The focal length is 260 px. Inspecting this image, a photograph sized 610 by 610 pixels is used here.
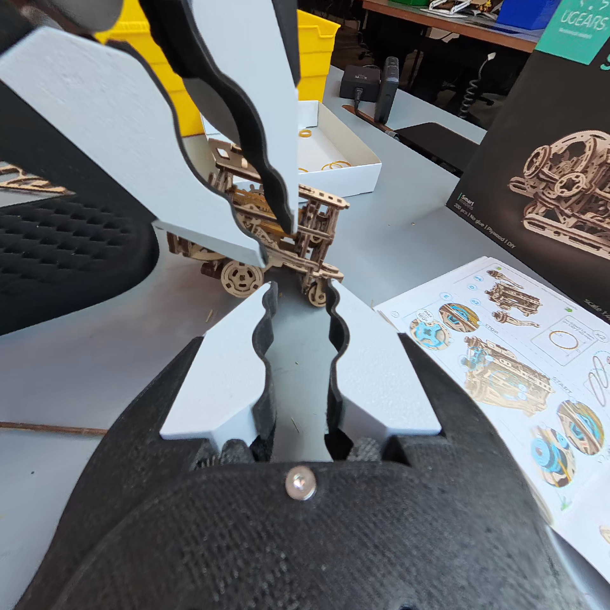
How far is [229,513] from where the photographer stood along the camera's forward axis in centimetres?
4.6

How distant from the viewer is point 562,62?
18.0 cm

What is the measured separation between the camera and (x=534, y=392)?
0.16 meters

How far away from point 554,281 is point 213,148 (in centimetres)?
30.1

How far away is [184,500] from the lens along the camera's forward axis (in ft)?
0.16

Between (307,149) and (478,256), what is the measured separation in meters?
0.26

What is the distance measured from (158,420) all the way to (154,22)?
114mm

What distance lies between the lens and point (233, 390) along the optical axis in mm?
73

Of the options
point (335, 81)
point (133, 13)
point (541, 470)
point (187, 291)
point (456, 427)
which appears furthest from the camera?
point (335, 81)

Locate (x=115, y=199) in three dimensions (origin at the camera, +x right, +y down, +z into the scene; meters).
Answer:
(-0.053, -0.029, 0.072)

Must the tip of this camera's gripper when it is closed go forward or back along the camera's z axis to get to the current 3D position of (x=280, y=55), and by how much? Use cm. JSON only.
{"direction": "back", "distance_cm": 7.2}

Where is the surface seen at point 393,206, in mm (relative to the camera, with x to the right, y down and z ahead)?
(100, -111, 290)

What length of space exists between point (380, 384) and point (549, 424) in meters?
0.15

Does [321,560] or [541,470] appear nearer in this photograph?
[321,560]

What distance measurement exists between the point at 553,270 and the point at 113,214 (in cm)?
39.3

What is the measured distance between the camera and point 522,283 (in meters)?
0.22

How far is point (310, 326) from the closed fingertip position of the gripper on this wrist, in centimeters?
5.1

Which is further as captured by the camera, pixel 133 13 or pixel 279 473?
pixel 133 13

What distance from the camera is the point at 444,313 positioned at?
0.669 ft

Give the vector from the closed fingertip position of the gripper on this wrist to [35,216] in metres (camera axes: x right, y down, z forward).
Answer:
(-0.222, -0.060, 0.059)

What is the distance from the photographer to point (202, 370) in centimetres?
8.0

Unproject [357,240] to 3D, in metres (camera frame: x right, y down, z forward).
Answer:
(0.052, -0.064, 0.254)

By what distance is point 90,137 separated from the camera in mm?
62

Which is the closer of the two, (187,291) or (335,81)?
(187,291)

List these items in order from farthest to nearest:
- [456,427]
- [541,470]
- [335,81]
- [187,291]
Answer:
[335,81], [187,291], [541,470], [456,427]

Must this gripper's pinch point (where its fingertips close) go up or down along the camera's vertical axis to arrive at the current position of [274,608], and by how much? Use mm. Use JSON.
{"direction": "down", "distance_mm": 57}

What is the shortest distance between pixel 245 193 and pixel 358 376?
0.424 ft
